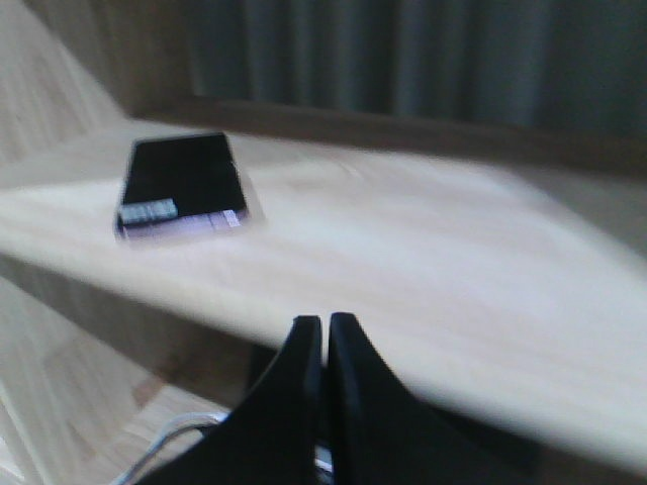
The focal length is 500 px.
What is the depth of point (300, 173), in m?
0.373
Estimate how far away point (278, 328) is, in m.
0.221
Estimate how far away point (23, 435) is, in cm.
46.7
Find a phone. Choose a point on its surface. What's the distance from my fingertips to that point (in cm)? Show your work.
Where the fingertips would meet: at (324, 354), depth ≈ 12.0 cm
Phone: at (187, 179), depth ≈ 34.7 cm
Forward = object depth - fingertip depth = 34.7 - 12.0 = 22.7 cm
Right of the fingertips ≈ -9.6 cm
Down from the fingertips ≈ -6.6 cm
Distance = √(forward² + right² + down²) = √(22.7² + (-9.6)² + (-6.6)²) = 25.5 cm
